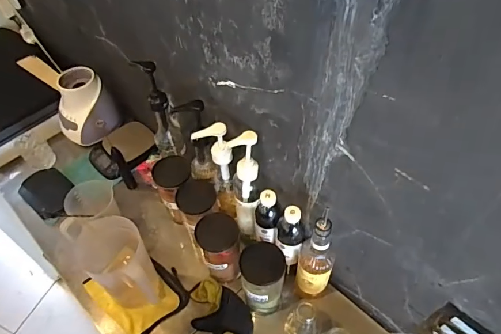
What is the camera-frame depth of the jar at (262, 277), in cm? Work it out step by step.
Edges: (262, 241), (262, 313)
Real span across the view ≈ 15.5 cm
Span in pixels = 313 - 241 = 72 px
Focal length ≈ 380 px
Distance = focal length · real span / span in pixels = 380 · 15.5 / 72 = 81.8 cm
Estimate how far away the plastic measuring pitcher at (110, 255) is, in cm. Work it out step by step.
Edges: (94, 217), (134, 307)
Real span across the view ≈ 21.5 cm
Span in pixels = √((134 - 94)² + (307 - 217)²) = 98 px
Distance = focal length · real span / span in pixels = 380 · 21.5 / 98 = 83.4 cm
